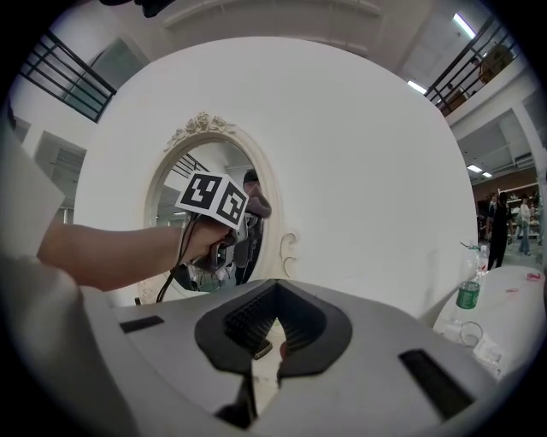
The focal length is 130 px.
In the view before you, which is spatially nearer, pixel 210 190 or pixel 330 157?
pixel 210 190

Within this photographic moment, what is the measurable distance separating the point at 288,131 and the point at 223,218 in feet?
1.09

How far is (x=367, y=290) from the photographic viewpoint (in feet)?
1.02

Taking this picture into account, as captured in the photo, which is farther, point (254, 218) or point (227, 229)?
point (254, 218)

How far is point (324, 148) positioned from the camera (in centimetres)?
33.9

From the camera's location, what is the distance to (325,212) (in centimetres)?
32.8

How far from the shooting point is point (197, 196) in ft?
0.52

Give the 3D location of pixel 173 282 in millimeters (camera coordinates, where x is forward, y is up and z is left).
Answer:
(360, -232, 365)

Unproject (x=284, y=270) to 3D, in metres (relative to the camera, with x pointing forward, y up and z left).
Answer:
(0.322, -0.137, -0.022)

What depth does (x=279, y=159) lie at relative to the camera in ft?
1.12

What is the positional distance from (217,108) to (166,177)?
1.094 feet

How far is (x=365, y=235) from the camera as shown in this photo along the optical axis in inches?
12.60

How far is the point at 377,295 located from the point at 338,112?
62.6 cm

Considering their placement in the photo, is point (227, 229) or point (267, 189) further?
point (267, 189)

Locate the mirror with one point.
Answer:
(201, 166)

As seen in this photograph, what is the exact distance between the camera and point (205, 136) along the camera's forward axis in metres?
0.39

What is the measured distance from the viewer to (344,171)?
334 mm

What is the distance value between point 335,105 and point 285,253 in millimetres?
535
